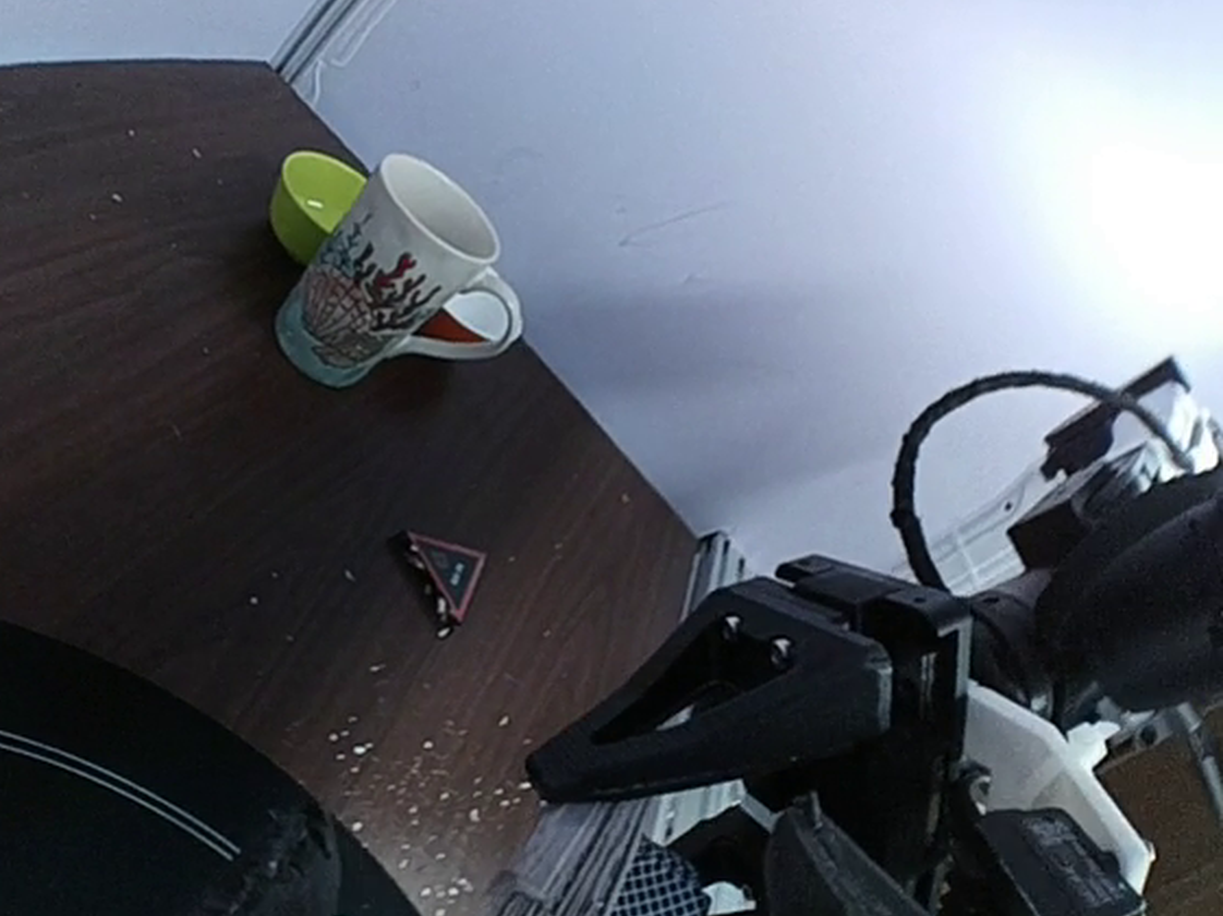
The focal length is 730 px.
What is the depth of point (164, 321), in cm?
39.3
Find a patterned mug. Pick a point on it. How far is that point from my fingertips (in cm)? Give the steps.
Where the fingertips would meet: pixel (553, 848), depth: about 9.3 cm
Patterned mug: pixel (417, 245), depth: about 39.1 cm
Ahead = object depth - fingertip depth = 39.1 - 9.3 = 29.8 cm
Right of the fingertips: about -7.3 cm
Down from the fingertips: about -17.9 cm
Distance = sqrt(ahead^2 + right^2 + down^2) = sqrt(29.8^2 + (-7.3)^2 + (-17.9)^2) = 35.5 cm
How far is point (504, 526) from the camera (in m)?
0.532
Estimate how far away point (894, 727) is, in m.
0.151
